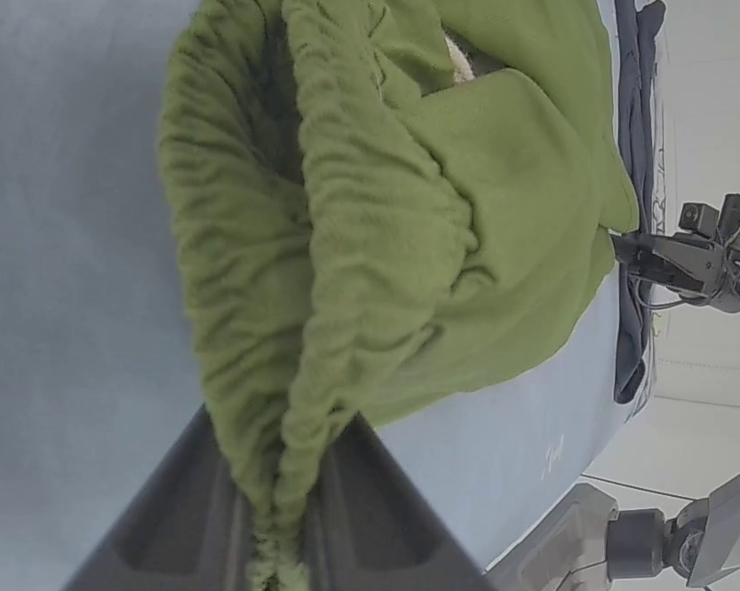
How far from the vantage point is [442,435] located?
0.237 meters

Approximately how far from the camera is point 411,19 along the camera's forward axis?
111 millimetres

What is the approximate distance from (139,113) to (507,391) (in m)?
0.272

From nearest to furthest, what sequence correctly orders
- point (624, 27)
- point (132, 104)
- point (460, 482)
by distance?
point (132, 104) → point (460, 482) → point (624, 27)

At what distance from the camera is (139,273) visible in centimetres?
10.2

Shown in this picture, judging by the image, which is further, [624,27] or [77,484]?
[624,27]

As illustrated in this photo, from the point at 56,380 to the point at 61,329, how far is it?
0.039 ft

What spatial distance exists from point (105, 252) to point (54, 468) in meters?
0.053

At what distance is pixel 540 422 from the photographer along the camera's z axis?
375 mm

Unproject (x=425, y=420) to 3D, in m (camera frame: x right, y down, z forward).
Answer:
(0.026, 0.058, 0.221)

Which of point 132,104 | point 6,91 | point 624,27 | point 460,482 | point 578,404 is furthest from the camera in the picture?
point 624,27

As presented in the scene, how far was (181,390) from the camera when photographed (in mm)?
117

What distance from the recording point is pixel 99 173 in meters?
0.088

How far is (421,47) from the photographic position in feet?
0.386

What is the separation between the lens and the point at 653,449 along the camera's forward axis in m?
0.820

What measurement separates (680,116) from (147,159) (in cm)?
117.8

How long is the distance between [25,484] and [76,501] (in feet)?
0.047

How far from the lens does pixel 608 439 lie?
28.38 inches

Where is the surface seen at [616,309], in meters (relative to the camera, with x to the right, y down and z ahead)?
(0.322, 0.031, 0.595)

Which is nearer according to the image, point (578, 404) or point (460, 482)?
point (460, 482)

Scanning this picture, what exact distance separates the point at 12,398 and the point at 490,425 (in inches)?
10.14

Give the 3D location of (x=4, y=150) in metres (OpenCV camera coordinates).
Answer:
(-0.073, -0.025, 0.071)
